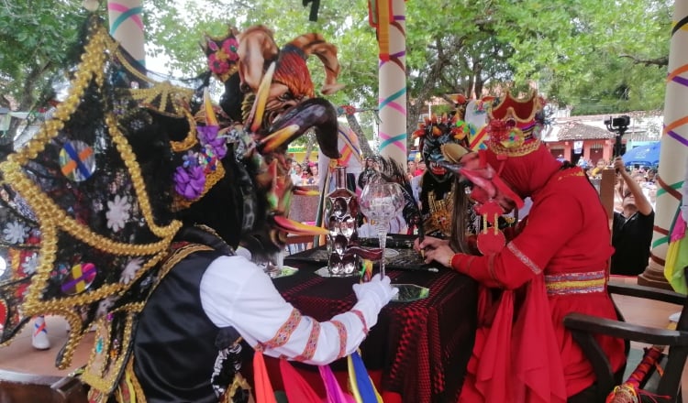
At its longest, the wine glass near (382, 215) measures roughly 0.39 m.
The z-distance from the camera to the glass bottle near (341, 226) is 1.84 m.
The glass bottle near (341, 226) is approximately 0.09 m in width.
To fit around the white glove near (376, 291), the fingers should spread 0.09 m.
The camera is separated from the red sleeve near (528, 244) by 1.78 m.
